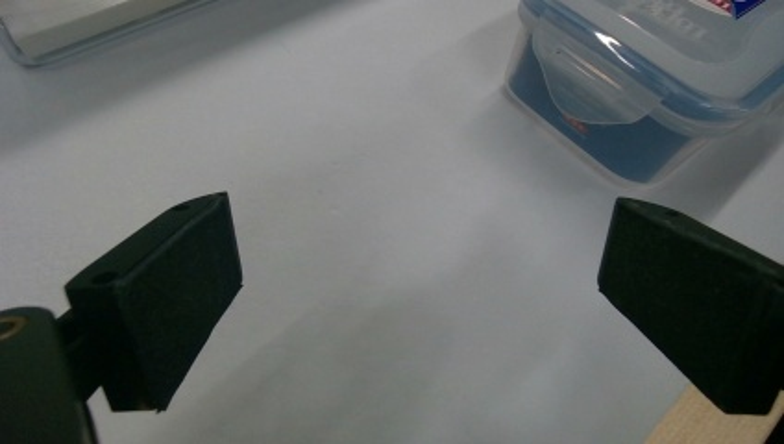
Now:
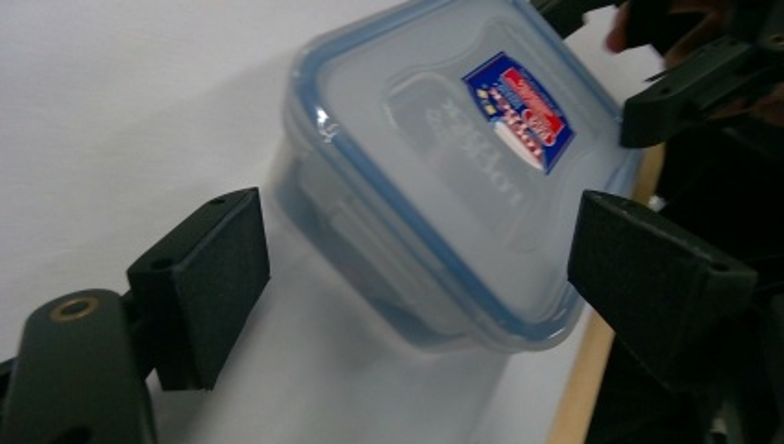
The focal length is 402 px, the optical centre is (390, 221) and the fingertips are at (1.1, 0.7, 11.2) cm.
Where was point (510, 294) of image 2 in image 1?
[703, 83]
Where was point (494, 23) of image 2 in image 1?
out of view
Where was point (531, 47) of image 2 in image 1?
out of view
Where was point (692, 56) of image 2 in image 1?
out of view
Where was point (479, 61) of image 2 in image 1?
out of view
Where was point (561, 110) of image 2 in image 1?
out of view
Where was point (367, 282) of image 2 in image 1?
[568, 127]
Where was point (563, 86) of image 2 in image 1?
out of view
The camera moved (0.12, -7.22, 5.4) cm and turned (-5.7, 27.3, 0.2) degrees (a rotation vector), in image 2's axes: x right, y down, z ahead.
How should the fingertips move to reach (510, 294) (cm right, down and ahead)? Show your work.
In image 1: (703, 83)
Lens distortion: small
Without the rotation = (703, 83) rotated by (5.7, -27.3, -0.2) degrees = (470, 69)
Disparity in y = 69 - 294 = -225 px
Pixels from centre = 69 - 221 = -152 px
Depth = (focal length * move down - pixels from centre * move ahead) / disparity = (402 * (-7.22) - (-152) * 5.4) / (-225) = (-2902.44 - (-820.8)) / (-225) = -2081.64 / (-225) = 9.3 cm
Right of the camera = (x - centre x) * depth / focal length = (510 - 390) * 9.3 / 402 = 2.8 cm
Down from the camera = (y - centre y) * depth / focal length = (294 - 221) * 9.3 / 402 = 1.7 cm
Offset = (right, down, depth) - fingertips = (2.8, 1.7, 9.3) - (1.1, 0.7, 11.2) = (1.7, 1.0, -1.9) cm
Between the fingers? yes
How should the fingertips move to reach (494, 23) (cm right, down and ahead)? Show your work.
In image 1: out of view, so can't triangulate
Depth: about 12.7 cm
Right of the camera = (x - centre x) * depth / focal length = (494 - 390) * 12.7 / 402 = 3.3 cm
Down from the camera = (y - centre y) * depth / focal length = (23 - 221) * 12.7 / 402 = -6.3 cm
Offset = (right, down, depth) - fingertips = (3.3, -6.3, 12.7) - (1.1, 0.7, 11.2) = (2.2, -7.0, 1.5) cm
Between the fingers? no
